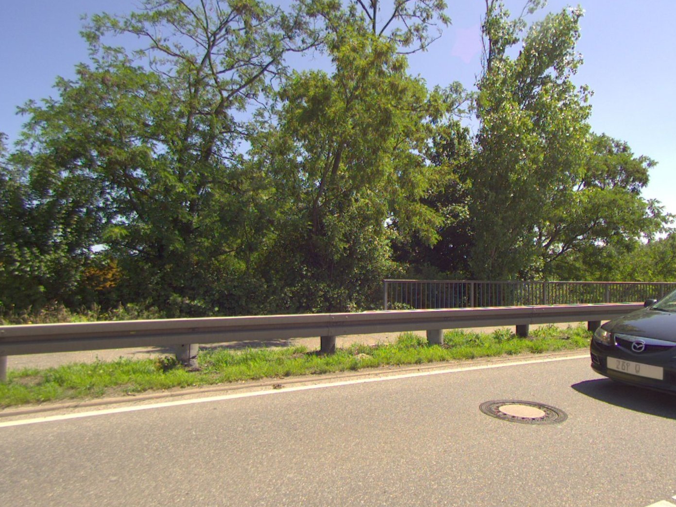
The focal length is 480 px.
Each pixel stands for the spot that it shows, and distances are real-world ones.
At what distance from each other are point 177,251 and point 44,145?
2.98 meters

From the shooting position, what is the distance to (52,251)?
28.4ft

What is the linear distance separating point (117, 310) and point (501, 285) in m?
9.23

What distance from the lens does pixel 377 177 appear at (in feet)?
32.9

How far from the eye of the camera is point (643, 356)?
5586 millimetres

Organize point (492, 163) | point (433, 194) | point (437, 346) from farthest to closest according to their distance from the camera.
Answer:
point (433, 194) > point (492, 163) > point (437, 346)

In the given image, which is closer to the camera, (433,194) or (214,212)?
(214,212)

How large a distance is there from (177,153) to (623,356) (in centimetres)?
895

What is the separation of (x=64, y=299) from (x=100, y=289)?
631 mm

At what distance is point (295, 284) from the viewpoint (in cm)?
1122

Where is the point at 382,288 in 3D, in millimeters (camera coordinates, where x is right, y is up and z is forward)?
(1003, -763, 10700)

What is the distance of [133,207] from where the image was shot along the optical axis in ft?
34.9

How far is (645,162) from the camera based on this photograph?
18589 mm

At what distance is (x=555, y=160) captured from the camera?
12.6m

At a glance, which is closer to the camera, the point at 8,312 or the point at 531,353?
the point at 531,353

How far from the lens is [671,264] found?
17.9m

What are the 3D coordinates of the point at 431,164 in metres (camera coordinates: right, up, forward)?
(3.42, 3.11, 17.41)

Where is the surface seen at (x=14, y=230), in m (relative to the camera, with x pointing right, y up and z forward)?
(-5.67, 0.39, 8.55)

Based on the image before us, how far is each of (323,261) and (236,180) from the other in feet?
9.14

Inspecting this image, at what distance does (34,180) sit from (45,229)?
85cm

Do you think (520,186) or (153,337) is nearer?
(153,337)

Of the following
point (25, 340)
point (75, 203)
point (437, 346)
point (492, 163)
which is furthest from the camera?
point (492, 163)

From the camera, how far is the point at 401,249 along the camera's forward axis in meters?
19.9
